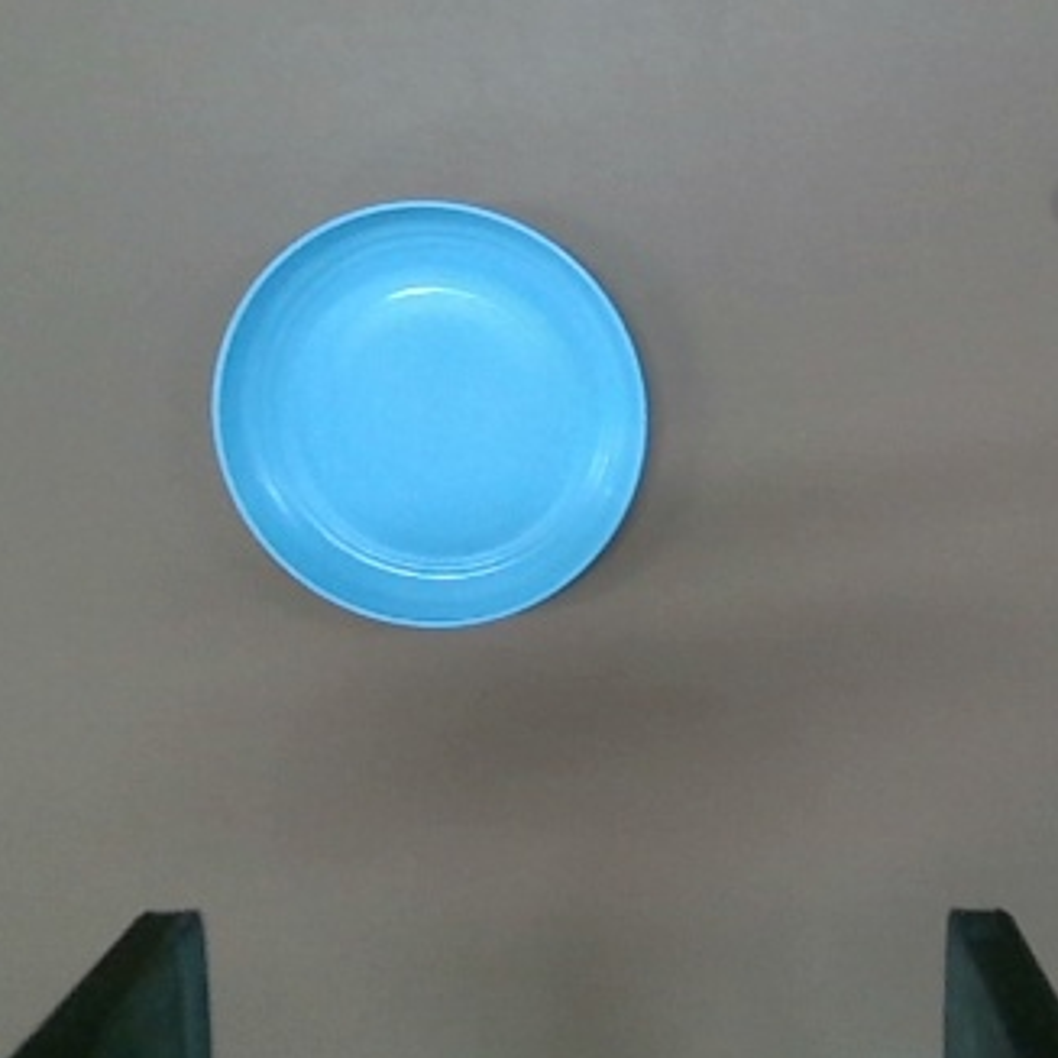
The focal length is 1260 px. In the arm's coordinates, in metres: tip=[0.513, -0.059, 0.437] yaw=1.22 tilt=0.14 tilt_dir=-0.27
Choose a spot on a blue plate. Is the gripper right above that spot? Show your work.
Blue plate: at (431, 418)
Where the gripper would land: (626, 391)
Error right in the image ~ -0.092 m
Error up in the image ~ -0.013 m
Image right, in the arm's axes = (cos(yaw), sin(yaw)) = (cos(1.22), sin(1.22)) = (0.344, 0.939)
Image up, in the arm's axes = (-sin(yaw), cos(yaw)) = (-0.939, 0.344)
Move = error right * image right + error up * image up = -0.092 * (0.344, 0.939) + (-0.013) * (-0.939, 0.344) = (-0.019, -0.091) m
Target = tip + move = (0.513, -0.059) + (-0.019, -0.091) = (0.494, -0.150) m
Distance to move = sqrt((-0.019)**2 + (-0.091)**2) = 0.093 m
Lined up (within 0.02 m)? 0.093 >= 0.02, so no
